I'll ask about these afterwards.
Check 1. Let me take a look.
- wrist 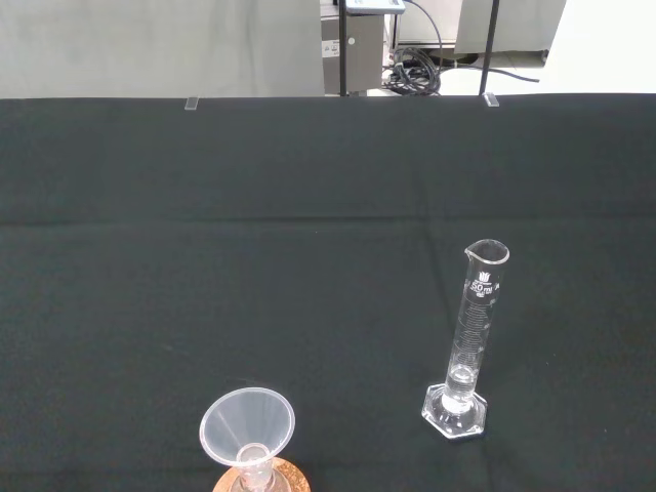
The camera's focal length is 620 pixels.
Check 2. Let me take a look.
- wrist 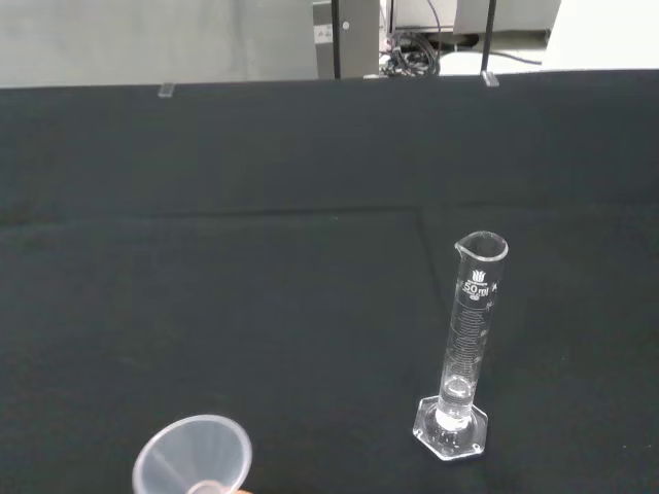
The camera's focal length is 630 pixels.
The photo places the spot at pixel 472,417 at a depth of 50.8cm.
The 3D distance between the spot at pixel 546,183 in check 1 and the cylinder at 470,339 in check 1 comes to 43.8cm.
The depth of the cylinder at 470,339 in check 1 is 50.2cm.
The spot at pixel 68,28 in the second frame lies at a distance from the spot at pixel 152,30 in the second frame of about 24.0cm.
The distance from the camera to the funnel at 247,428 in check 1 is 44.1cm.
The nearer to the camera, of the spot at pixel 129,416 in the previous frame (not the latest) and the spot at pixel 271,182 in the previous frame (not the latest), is the spot at pixel 129,416 in the previous frame (not the latest).
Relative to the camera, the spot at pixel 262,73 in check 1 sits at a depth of 210.7cm.
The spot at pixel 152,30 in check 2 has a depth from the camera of 191.4cm.
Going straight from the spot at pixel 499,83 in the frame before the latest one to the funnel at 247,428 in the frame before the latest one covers 229.8cm.
